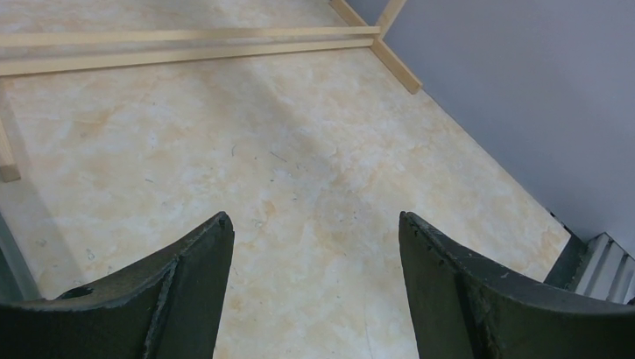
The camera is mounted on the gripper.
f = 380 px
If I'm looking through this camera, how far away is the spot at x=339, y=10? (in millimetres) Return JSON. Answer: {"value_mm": 760}
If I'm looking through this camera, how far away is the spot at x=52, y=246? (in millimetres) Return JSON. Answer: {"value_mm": 311}
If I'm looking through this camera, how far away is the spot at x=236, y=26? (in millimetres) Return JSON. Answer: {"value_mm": 599}
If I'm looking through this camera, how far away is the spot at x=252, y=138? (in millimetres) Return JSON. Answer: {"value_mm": 469}
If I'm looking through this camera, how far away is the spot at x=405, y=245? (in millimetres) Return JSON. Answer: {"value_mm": 137}
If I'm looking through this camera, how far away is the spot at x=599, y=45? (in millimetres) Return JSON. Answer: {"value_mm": 564}
